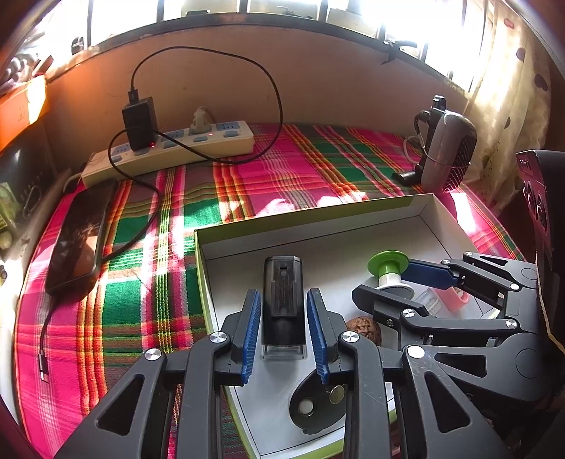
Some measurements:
Prompt: From where this photo was taken, how far away is point (342, 171), in cm? Round it.
Response: 27

Prompt: Need the camera-distance difference: point (241, 75) minus point (312, 210). (Unit: cm) Round it.
Response: 13

Prompt: Point (274, 149) and point (284, 201): which is further from the camera?
Response: point (274, 149)

Prompt: Please report the distance between the lens and point (359, 96). (Unit: cm) Round it.
Response: 36

